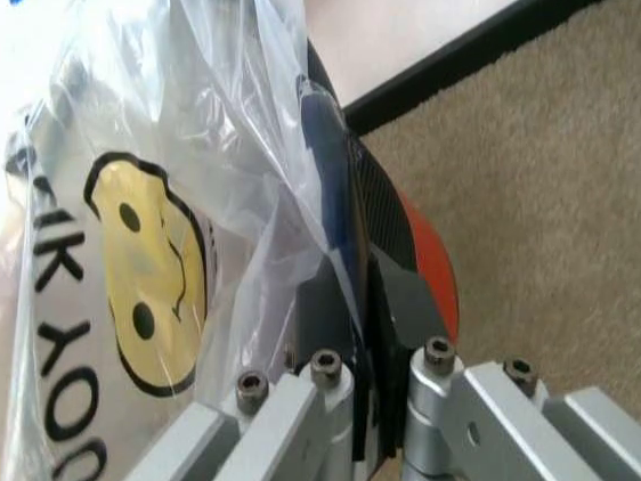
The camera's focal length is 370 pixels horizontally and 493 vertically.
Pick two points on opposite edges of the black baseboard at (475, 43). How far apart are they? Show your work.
Physical span ≈ 4.6 cm
Opposite edges: (468, 31), (487, 63)
Span in pixels = √((487 − 468)² + (63 − 31)²) = 37 px
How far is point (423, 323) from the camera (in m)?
0.106
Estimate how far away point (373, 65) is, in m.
0.455
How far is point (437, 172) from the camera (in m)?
0.465
